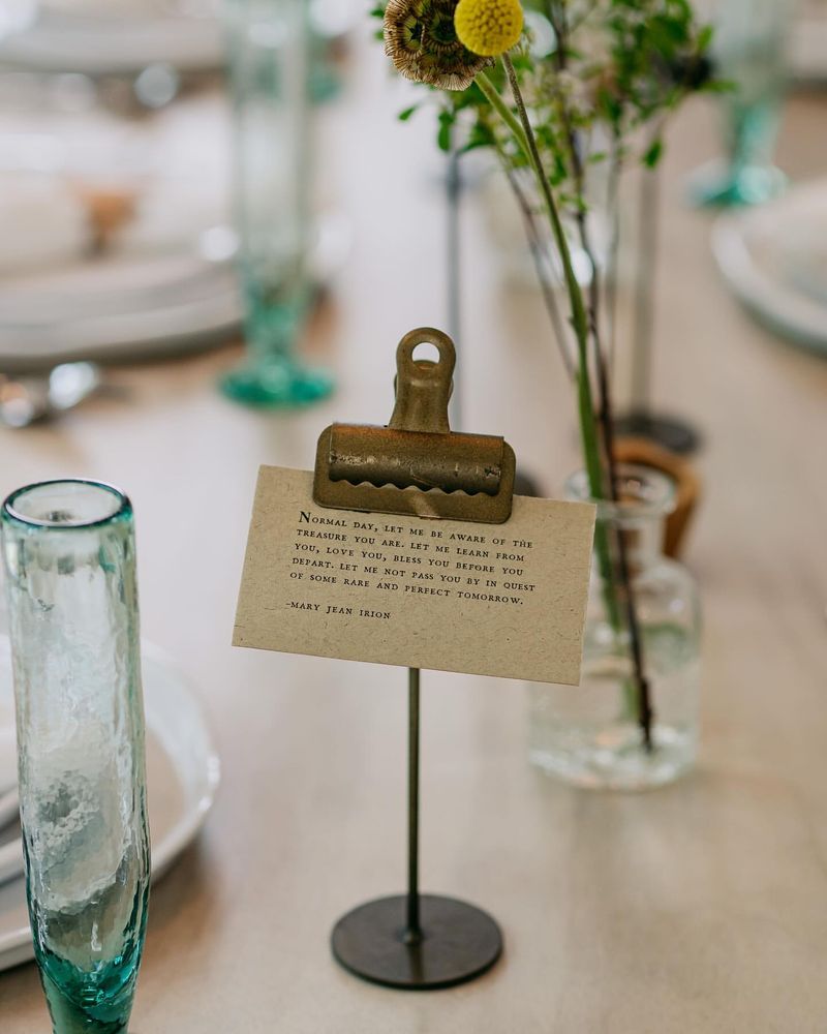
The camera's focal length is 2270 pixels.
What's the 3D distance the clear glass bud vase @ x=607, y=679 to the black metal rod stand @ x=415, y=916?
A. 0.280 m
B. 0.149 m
B
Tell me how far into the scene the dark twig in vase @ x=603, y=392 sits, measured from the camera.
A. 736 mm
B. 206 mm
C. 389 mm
A
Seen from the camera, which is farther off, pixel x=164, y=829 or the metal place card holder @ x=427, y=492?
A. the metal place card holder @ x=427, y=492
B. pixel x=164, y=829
B
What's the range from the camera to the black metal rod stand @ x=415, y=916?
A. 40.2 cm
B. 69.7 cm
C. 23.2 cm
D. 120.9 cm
B
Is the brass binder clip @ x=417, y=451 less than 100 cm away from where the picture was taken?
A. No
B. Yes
B
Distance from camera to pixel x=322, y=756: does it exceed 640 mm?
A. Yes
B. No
A
